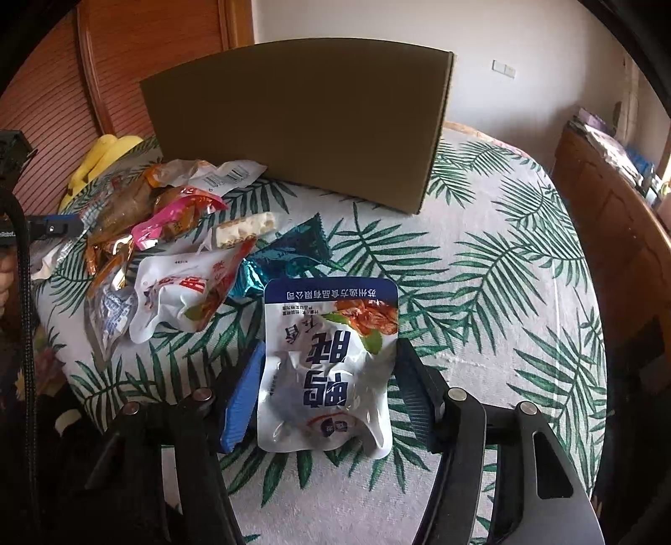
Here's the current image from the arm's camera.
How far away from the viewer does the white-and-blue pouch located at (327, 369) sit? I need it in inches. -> Around 3.9 in.
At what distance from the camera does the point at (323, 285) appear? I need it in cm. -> Close to 12.4 cm.
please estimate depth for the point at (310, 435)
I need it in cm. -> Maybe 9.3 cm.
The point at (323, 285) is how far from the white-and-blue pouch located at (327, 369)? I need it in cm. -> About 4.1 cm.
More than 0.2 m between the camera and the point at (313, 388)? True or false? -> False.
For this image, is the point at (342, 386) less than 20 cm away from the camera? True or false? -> True.
